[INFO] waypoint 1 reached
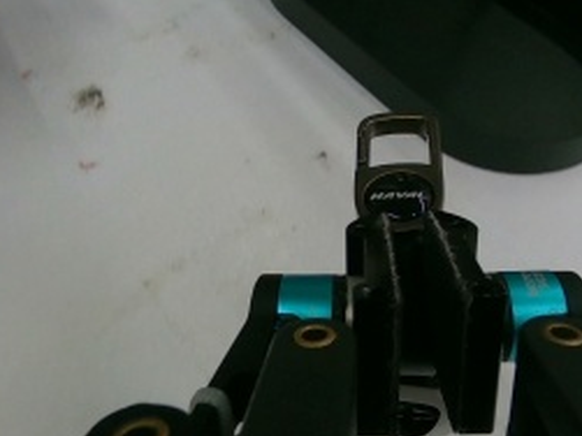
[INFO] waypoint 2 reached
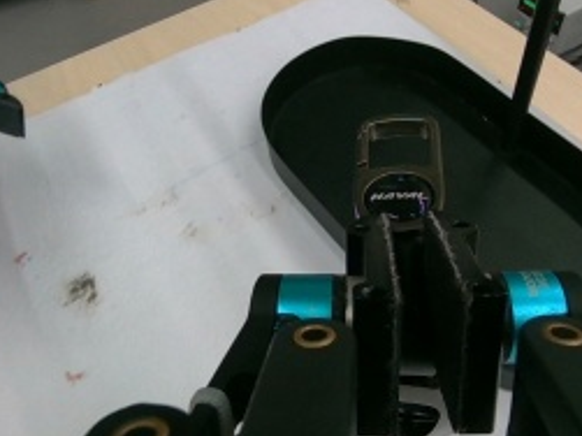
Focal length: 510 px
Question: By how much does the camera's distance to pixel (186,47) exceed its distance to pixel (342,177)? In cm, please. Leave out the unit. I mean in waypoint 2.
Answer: 13.9

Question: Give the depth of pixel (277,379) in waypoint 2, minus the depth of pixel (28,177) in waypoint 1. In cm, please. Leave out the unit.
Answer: -24.8

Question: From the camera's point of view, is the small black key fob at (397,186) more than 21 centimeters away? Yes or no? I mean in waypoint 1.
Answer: no

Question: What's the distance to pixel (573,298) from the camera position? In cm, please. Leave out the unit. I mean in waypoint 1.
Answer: 7.7

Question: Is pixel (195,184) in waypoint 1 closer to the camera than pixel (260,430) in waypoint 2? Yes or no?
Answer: no

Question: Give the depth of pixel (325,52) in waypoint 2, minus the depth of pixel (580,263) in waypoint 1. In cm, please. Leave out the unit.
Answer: 15.0

